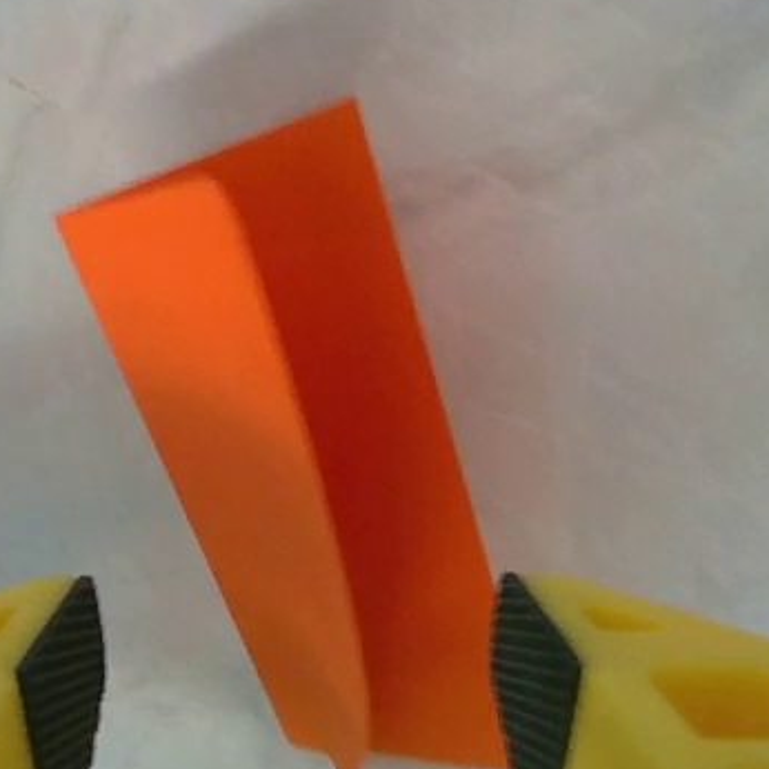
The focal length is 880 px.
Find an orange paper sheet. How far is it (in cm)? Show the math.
Position in the image: (394, 610)
Edge pixels: (205, 159), (446, 762)
Size in pixels = √((446 − 205)² + (762 − 159)²) = 649 px
Real size ≈ 19.2 cm
Depth = focal length × real size / size in pixels = 880 × 19.2 / 649 = 26.0 cm
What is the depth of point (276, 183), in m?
0.26
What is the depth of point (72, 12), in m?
0.30
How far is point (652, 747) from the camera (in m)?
0.06
